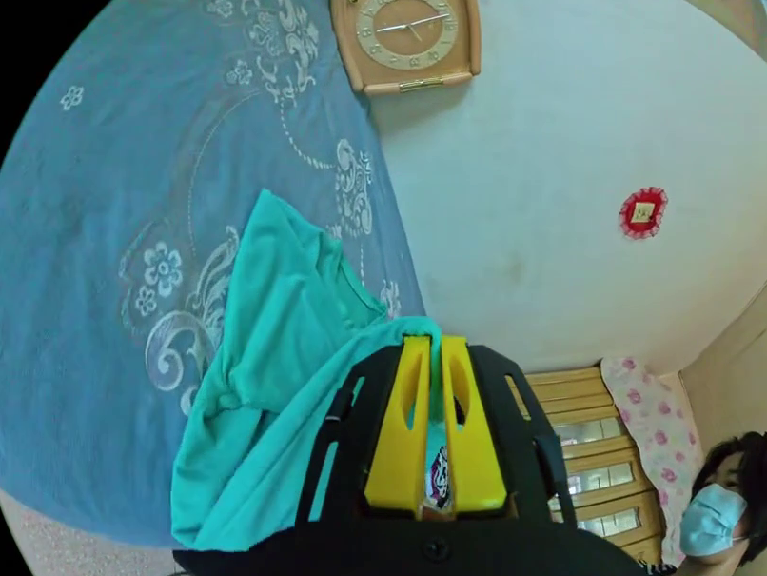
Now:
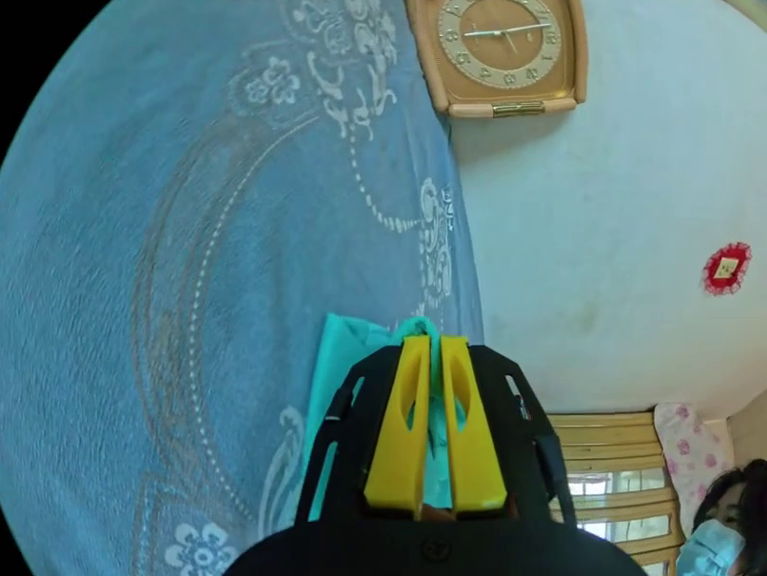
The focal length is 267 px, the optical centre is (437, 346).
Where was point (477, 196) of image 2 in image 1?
[398, 162]
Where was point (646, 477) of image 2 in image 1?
[601, 427]
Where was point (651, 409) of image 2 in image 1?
[597, 364]
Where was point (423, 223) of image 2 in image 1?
[339, 169]
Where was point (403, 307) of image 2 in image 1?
[319, 217]
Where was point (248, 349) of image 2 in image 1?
[218, 184]
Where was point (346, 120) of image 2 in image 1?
[278, 94]
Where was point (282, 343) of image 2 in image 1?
[234, 191]
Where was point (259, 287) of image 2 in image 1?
[227, 161]
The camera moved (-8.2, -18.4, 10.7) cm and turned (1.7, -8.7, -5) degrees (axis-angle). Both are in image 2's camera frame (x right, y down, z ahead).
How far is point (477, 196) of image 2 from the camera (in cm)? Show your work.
Same point in image 1: (398, 162)
Lens distortion: too large to triangulate
Depth ≈ 78.9 cm
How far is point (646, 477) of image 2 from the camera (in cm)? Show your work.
Same point in image 1: (601, 427)
Lens distortion: too large to triangulate
Depth ≈ 162.9 cm
